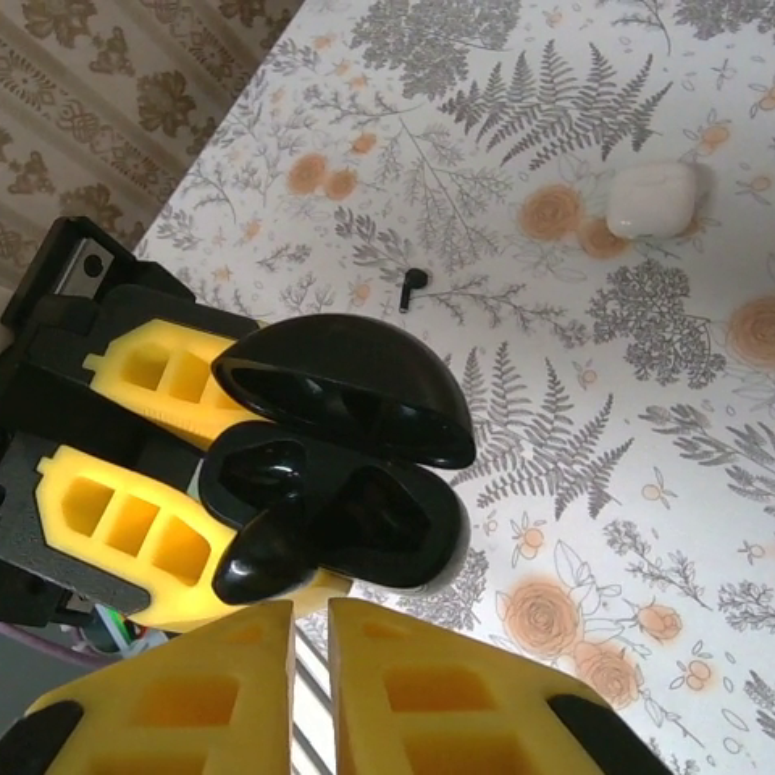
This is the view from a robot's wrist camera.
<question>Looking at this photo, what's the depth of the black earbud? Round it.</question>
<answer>18 inches</answer>
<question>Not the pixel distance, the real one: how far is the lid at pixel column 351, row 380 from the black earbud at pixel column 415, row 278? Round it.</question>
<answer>14 inches</answer>
